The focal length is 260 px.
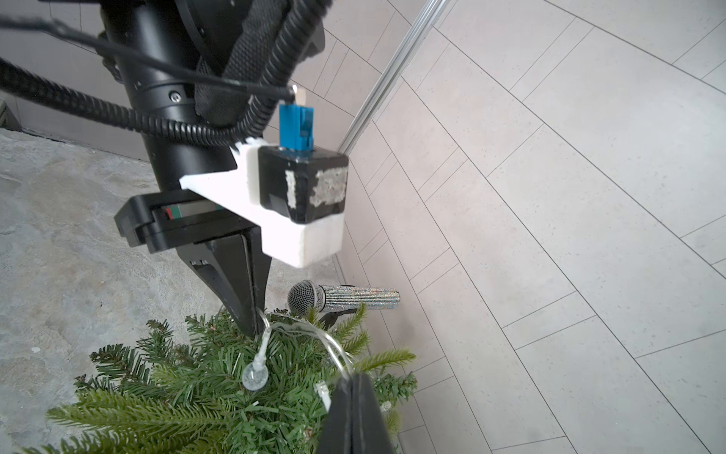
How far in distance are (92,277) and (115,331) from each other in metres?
0.104

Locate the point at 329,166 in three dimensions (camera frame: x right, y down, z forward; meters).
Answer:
(-0.015, -0.024, 0.109)

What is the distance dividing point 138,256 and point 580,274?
77.3 cm

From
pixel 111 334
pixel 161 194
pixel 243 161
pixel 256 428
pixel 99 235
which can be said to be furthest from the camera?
pixel 99 235

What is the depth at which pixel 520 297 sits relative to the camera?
0.446m

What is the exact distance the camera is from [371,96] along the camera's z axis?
2.523 ft

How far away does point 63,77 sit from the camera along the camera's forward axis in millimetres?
518

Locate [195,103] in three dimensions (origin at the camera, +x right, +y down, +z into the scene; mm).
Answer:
(-96, -66, 146)

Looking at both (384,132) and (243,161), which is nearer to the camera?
(243,161)

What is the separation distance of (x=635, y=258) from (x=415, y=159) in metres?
0.425

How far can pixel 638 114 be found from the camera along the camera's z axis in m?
0.371

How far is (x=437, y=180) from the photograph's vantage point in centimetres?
59.7

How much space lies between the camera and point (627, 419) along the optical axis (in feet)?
1.128

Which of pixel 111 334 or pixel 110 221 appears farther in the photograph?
pixel 110 221

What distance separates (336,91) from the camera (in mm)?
731

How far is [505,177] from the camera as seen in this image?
0.488 meters

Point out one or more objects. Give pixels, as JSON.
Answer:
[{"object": "black stand", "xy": [331, 318]}]

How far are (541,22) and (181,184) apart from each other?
61.5 centimetres
